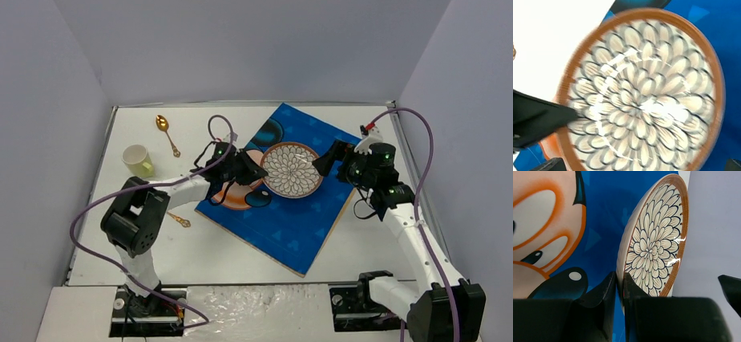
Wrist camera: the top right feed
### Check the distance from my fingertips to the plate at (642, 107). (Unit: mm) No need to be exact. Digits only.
154

